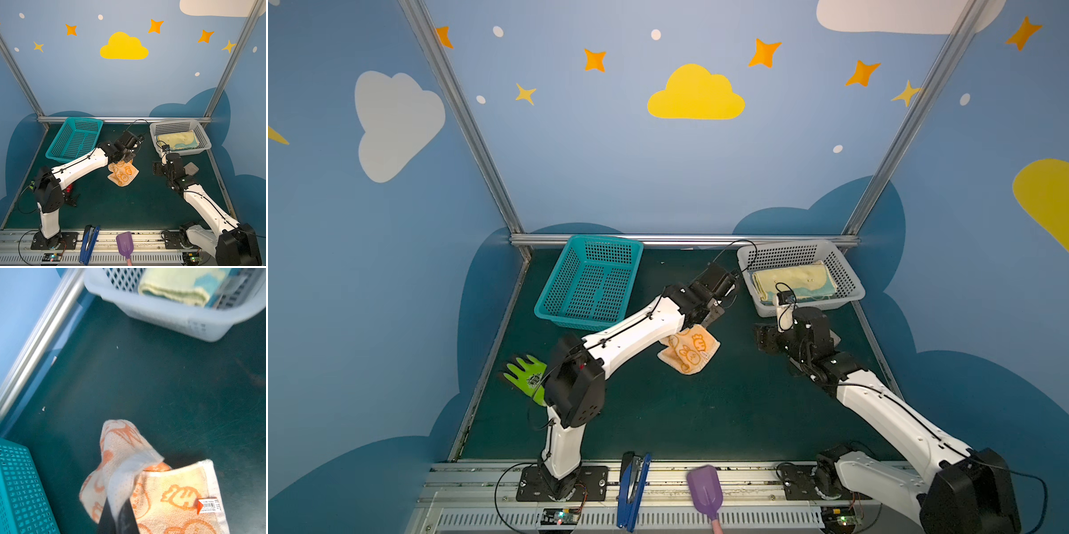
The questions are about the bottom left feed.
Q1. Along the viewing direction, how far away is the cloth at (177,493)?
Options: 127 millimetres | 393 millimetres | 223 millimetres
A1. 223 millimetres

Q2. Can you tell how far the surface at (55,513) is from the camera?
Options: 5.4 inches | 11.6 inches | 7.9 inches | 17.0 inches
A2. 11.6 inches

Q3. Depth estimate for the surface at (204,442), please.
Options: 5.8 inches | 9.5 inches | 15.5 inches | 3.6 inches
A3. 9.5 inches

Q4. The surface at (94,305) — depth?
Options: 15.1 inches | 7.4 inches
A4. 15.1 inches

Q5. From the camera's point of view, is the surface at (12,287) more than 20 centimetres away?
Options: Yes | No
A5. Yes

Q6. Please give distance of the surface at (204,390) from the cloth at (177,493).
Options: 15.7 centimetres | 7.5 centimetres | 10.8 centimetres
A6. 15.7 centimetres

